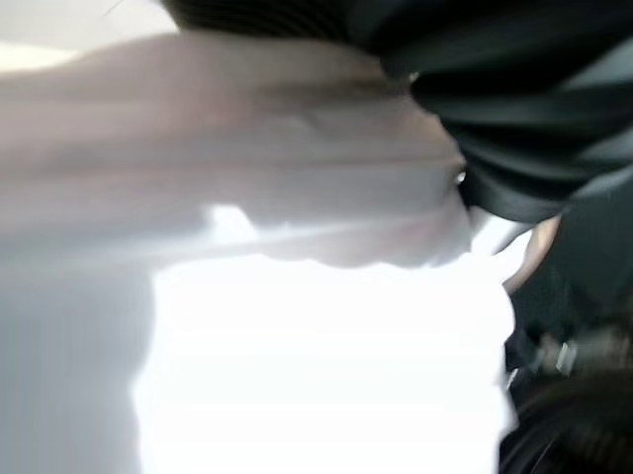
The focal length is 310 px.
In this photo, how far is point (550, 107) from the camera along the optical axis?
56 mm

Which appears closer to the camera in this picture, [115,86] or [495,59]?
[495,59]

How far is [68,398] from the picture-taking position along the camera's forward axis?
100mm

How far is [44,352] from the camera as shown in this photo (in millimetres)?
100

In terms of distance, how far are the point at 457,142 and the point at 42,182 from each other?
5.20 inches

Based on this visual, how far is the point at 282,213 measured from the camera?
106 millimetres

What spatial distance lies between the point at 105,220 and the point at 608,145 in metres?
0.139

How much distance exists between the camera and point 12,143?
0.105m

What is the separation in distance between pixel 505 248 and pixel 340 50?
9.4cm

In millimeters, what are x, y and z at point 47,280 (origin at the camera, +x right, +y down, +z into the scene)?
(-92, 9, 104)

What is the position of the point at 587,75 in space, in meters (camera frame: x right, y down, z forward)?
(0.042, -0.029, 0.049)

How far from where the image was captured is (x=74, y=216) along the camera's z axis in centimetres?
10.4

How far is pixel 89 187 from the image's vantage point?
0.353 feet

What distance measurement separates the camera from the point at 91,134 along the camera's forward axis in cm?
11.1

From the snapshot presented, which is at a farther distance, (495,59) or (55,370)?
(55,370)

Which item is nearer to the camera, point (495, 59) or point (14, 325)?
point (495, 59)

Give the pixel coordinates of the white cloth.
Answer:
[298,346]

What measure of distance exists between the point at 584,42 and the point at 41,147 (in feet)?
0.493
